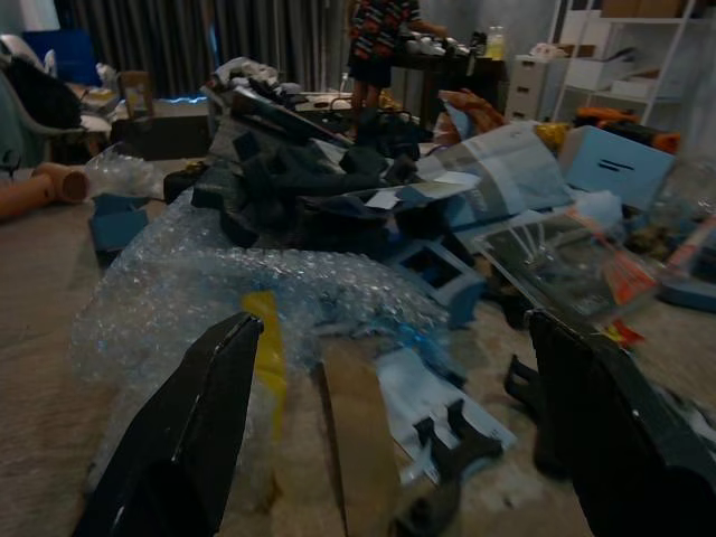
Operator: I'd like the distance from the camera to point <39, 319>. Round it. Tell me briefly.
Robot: About 30 cm.
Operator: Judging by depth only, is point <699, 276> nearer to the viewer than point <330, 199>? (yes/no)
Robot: no
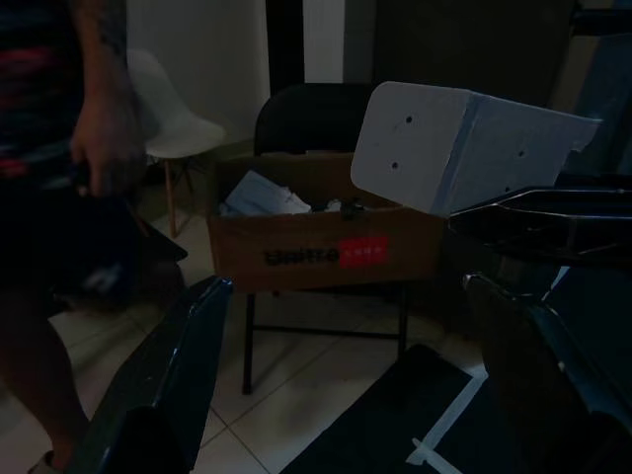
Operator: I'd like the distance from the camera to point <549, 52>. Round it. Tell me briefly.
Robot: About 85 cm.
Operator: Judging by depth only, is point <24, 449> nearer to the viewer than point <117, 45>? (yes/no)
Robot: no
